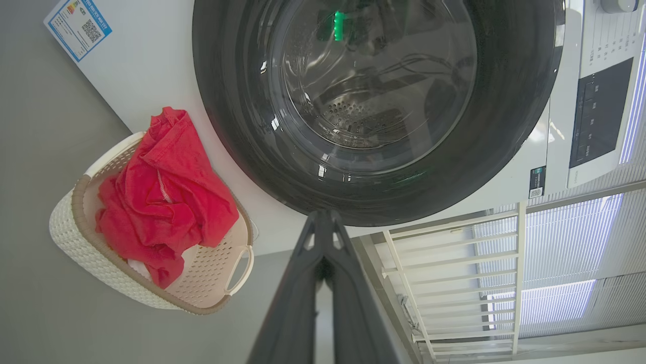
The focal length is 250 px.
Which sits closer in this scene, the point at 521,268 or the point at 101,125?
the point at 101,125

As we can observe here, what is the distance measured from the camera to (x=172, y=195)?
16.54 inches

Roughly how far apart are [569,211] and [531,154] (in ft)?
5.50

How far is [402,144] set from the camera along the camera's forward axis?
0.42 meters

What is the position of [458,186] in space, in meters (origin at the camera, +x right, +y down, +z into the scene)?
(0.218, -0.012, 0.394)

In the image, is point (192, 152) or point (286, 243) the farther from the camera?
point (286, 243)

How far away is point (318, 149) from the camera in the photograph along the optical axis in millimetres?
457

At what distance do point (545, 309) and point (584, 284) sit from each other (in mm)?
383

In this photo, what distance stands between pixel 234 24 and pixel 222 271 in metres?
0.44

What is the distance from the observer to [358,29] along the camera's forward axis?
343mm

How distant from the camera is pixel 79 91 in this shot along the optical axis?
15.48 inches

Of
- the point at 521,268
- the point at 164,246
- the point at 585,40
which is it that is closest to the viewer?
the point at 585,40

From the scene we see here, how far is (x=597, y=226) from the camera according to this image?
1.49 meters

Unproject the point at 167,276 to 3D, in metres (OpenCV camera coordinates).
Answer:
(-0.280, 0.148, 0.425)

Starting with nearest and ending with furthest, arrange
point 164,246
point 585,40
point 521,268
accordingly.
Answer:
point 585,40 < point 164,246 < point 521,268

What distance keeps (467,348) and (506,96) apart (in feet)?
9.21

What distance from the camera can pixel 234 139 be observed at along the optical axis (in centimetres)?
41.7

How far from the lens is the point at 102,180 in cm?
38.0

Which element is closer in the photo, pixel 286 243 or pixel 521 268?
pixel 286 243

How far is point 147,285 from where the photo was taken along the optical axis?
31.9cm

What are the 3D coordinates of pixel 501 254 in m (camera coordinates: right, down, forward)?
(1.279, 0.441, 1.723)

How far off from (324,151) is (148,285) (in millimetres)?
342

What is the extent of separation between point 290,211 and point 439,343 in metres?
2.62
